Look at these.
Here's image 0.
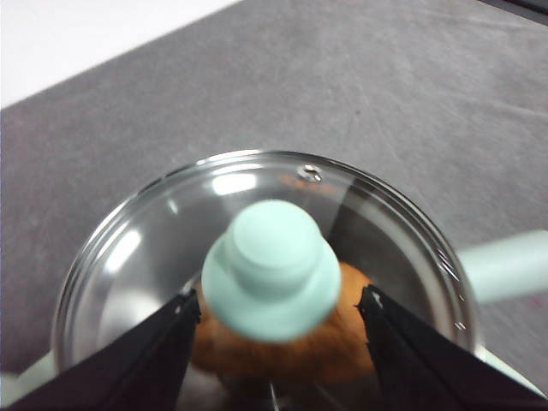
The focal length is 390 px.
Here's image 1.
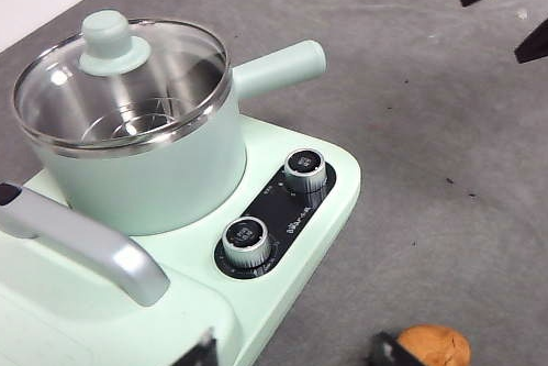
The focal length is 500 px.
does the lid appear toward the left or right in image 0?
left
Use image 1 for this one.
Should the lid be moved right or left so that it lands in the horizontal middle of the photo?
right
